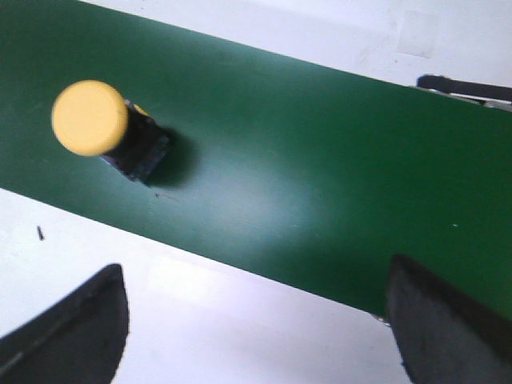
Check whether the width of the yellow button at pixel x=90, y=114 is under 1.8 centimeters. Return JSON. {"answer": false}
what depth is the yellow button at pixel x=90, y=114 at
I need it in cm. Return JSON. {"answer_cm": 19.2}
